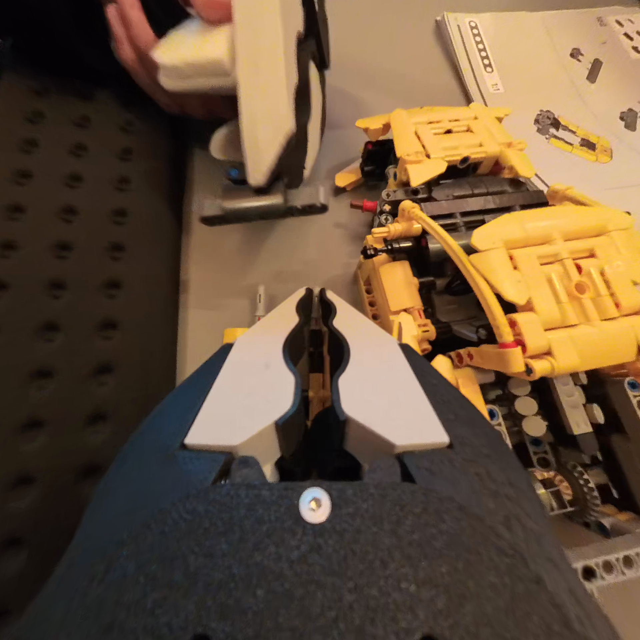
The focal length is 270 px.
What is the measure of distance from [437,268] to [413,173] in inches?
1.99

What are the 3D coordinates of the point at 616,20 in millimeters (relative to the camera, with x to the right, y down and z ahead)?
(268, -271, 243)

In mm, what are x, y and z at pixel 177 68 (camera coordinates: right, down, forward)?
(-54, -95, 101)

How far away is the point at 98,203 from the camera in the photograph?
14.7cm

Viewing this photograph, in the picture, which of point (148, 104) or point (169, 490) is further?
point (148, 104)

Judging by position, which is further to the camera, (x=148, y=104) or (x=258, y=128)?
(x=148, y=104)

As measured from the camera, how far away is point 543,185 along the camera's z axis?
0.562 ft

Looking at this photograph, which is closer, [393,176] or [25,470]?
[25,470]

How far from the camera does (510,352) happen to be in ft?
0.290

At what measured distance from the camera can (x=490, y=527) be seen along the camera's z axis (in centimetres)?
4.7

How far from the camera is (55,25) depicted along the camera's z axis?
0.148m

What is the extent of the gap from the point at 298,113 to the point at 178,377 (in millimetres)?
149

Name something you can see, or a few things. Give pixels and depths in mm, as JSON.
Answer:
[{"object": "red pin", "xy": [363, 206], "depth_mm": 162}, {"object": "dark perforated mat", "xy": [76, 242], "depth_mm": 139}, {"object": "yellow lego model", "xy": [502, 277], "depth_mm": 95}, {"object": "small white-and-red pin", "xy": [259, 301], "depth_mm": 153}, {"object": "curved yellow hose", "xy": [464, 270], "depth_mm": 100}, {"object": "open instruction booklet", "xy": [554, 62], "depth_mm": 224}]

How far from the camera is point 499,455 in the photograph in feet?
0.201

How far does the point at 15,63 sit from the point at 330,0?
24.2 cm

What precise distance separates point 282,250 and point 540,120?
222mm

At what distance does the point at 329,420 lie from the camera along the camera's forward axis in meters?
0.120

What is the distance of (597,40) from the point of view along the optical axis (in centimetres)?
23.4
